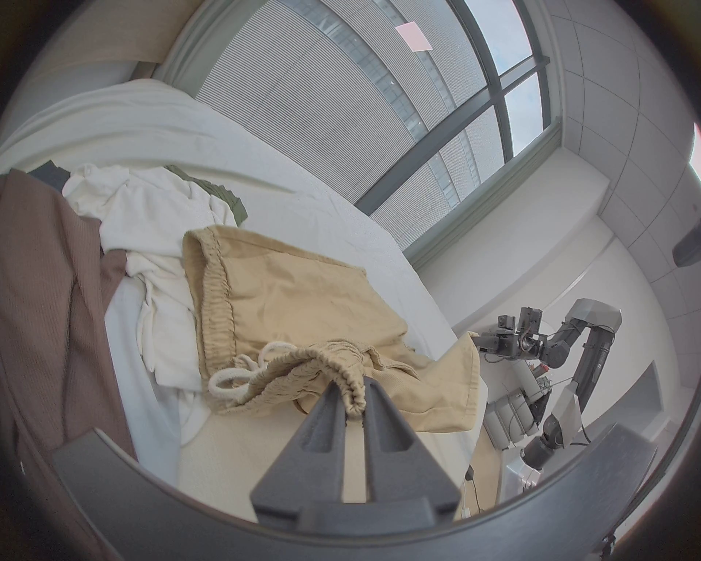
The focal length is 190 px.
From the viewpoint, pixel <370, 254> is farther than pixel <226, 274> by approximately sixty centimetres.
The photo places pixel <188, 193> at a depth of twenty centimetres.
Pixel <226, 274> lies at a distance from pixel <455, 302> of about two hundred eleven centimetres.
